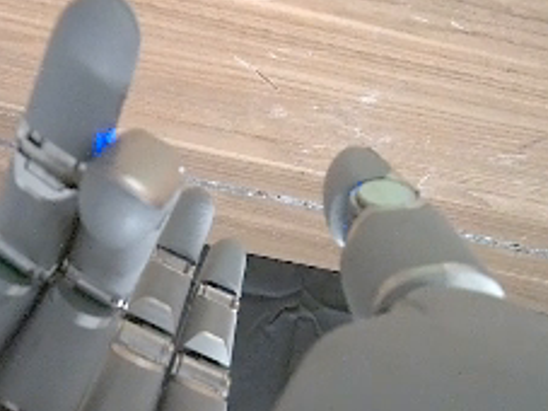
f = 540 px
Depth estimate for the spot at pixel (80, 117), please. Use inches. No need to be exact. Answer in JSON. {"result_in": 4}
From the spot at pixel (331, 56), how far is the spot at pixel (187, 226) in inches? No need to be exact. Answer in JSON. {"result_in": 7}
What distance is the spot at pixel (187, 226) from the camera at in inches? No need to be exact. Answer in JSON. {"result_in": 6}
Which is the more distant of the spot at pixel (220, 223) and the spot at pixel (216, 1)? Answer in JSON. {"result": "spot at pixel (220, 223)"}
